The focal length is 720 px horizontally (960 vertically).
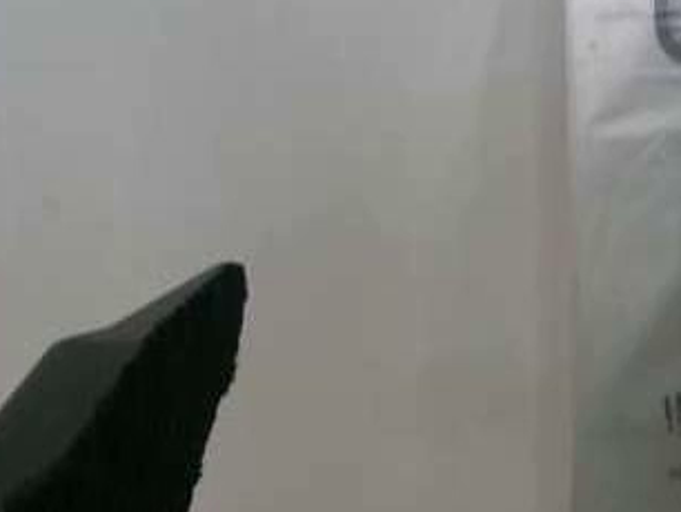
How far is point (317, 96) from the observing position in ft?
1.10

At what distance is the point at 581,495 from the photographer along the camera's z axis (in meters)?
0.34

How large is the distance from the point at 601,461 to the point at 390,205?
13.6cm

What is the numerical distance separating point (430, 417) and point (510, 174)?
0.327ft

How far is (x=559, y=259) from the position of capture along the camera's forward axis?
34.3cm

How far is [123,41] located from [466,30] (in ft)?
0.49

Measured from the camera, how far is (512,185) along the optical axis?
0.34 meters

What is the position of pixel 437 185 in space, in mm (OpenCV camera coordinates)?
(46, -25, 339)

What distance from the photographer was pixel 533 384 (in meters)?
0.35

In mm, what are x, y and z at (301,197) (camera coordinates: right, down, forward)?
(-17, -20, 343)

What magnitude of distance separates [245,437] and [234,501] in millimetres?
27

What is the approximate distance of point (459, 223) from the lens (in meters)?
0.34

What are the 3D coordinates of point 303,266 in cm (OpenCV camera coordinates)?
(-1.6, 0.4, 34.9)

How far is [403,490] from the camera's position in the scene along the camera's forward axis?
36.9 cm

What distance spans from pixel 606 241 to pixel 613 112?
4.3 centimetres

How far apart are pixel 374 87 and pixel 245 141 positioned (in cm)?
6.1

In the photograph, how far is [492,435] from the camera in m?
0.36

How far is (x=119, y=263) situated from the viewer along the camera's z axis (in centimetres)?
35.3

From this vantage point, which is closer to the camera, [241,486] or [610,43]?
[610,43]
